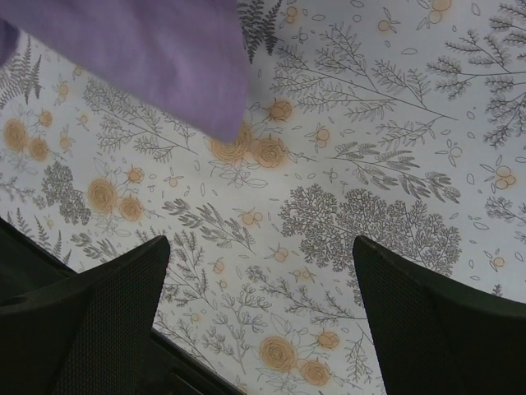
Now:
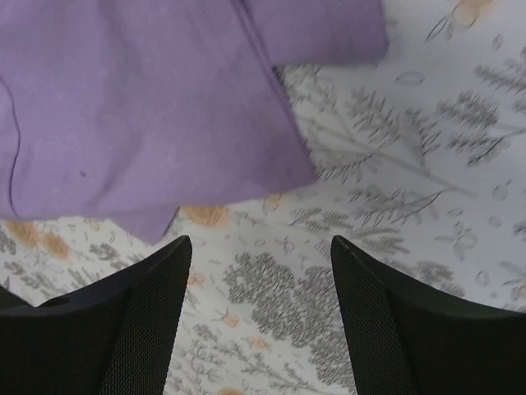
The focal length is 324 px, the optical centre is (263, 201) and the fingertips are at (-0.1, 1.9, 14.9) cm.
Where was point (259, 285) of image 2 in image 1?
[308, 215]
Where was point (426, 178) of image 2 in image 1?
[425, 111]
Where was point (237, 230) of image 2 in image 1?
[293, 169]
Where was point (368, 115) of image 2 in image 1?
[386, 75]
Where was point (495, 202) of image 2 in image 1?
[468, 122]
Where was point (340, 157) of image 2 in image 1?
[369, 104]
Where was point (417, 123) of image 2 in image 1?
[415, 77]
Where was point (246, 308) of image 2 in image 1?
[295, 239]
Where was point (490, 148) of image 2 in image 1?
[460, 87]
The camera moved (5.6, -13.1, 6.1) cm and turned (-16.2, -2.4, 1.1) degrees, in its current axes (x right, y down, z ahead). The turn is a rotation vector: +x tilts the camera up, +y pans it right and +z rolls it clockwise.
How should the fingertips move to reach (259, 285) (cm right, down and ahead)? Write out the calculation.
In image 1: (308, 215)
Lens distortion: small
With the camera's turn undone = (308, 215) rotated by (16.2, 2.4, -1.1) degrees = (323, 121)
Shift in y = 121 - 285 = -164 px
Pixels from centre = 121 - 201 = -80 px
Depth = (focal length * move down - pixels from centre * move ahead) / shift = (324 * (-13.1) - (-80) * 6.1) / (-164) = (-4244.4 - (-488)) / (-164) = -3756.4 / (-164) = 22.9 cm
Right of the camera = (x - centre x) * depth / focal length = (259 - 263) * 22.9 / 324 = -0.3 cm
Down from the camera = (y - centre y) * depth / focal length = (285 - 201) * 22.9 / 324 = 5.9 cm
From the fingertips = (right, down, depth) - fingertips = (-0.3, 5.9, 22.9) - (-0.1, 1.9, 14.9) = (-0.2, 4.0, 8.0) cm
Would the fingertips close on that exact spot? no
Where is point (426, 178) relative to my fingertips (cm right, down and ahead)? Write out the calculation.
In image 1: (425, 111)
Lens distortion: small
With the camera's turn undone = (425, 111) rotated by (16.2, 2.4, -1.1) degrees = (463, -7)
Shift in y = -7 - 178 = -185 px
Pixels from centre = -7 - 201 = -208 px
Depth = (focal length * move down - pixels from centre * move ahead) / shift = (324 * (-13.1) - (-208) * 6.1) / (-185) = (-4244.4 - (-1268.8)) / (-185) = -2975.6 / (-185) = 16.1 cm
Right of the camera = (x - centre x) * depth / focal length = (426 - 263) * 16.1 / 324 = 8.1 cm
Down from the camera = (y - centre y) * depth / focal length = (178 - 201) * 16.1 / 324 = -1.1 cm
From the fingertips = (right, down, depth) - fingertips = (8.1, -1.1, 16.1) - (-0.1, 1.9, 14.9) = (8.2, -3.0, 1.2) cm
Would the fingertips close on that exact spot? no
